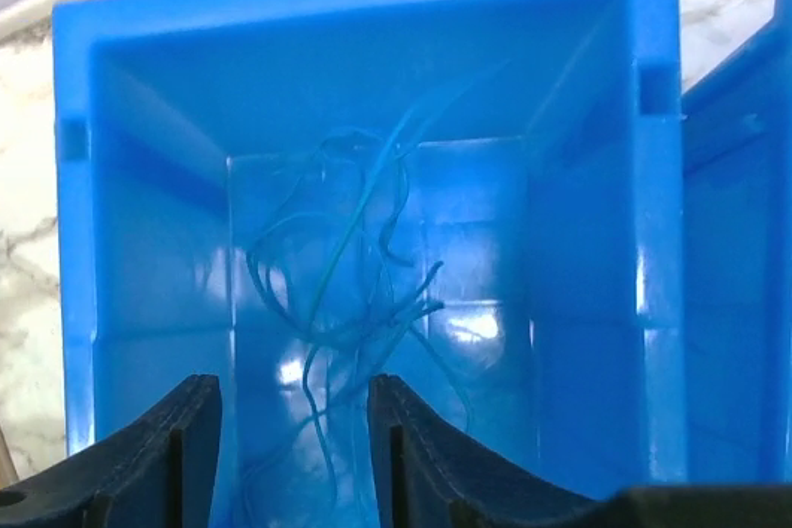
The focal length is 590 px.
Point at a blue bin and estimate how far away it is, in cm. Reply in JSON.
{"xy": [445, 130], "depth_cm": 22.6}
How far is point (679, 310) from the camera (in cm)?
12.8
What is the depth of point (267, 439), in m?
0.252
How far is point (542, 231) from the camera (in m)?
0.217
